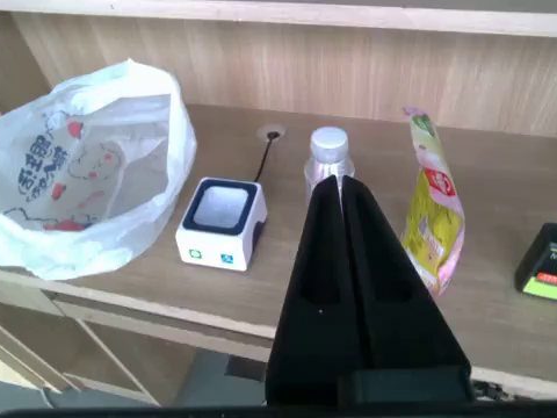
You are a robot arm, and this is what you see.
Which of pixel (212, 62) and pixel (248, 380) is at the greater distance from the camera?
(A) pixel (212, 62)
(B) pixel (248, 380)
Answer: (B) pixel (248, 380)
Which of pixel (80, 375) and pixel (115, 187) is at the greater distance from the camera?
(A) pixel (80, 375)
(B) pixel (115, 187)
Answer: (A) pixel (80, 375)
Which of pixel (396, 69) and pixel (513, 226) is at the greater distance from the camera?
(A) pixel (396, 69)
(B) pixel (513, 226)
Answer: (A) pixel (396, 69)
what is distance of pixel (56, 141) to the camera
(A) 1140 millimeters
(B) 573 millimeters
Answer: (B) 573 millimeters
